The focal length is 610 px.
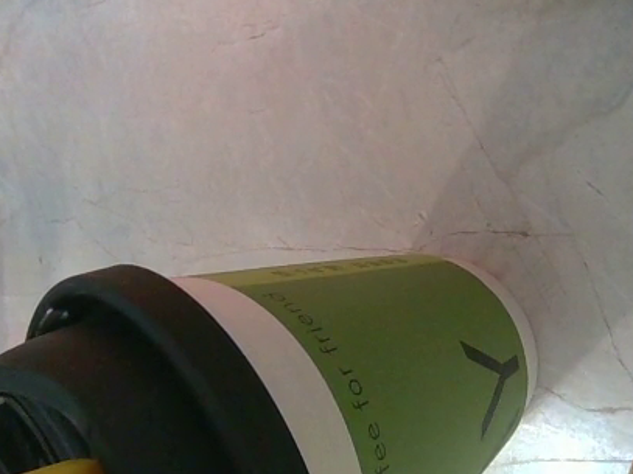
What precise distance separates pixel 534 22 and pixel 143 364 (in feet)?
0.435

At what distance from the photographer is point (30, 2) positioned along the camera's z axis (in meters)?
0.347

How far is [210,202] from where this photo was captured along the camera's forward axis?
0.266m

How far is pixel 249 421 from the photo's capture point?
8.9 cm

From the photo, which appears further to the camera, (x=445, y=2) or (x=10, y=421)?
(x=445, y=2)

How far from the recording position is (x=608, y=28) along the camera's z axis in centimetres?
14.9

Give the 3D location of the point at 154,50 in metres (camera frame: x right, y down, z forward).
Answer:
(-0.071, -0.082, 0.277)

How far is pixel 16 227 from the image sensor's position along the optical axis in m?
0.401

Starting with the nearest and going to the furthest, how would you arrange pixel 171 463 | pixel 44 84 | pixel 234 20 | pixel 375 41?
pixel 171 463 < pixel 375 41 < pixel 234 20 < pixel 44 84

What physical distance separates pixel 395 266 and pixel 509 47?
0.070 meters

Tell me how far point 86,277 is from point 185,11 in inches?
7.10

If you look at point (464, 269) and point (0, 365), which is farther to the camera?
point (464, 269)

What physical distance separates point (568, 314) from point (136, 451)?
4.91 inches

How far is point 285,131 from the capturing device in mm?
230

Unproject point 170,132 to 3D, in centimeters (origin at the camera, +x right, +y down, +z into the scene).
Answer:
(-6.4, -4.6, 27.8)

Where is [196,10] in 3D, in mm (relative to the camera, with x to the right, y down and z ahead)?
(-48, -92, 254)

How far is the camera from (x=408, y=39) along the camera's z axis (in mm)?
189

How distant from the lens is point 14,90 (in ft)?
1.232

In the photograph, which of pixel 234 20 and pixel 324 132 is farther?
pixel 234 20

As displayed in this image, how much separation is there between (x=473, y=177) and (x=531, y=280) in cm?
3.5

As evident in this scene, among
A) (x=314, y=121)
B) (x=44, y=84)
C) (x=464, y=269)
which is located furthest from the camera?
(x=44, y=84)

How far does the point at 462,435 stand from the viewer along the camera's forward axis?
127 mm

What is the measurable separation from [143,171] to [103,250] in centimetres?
6.2
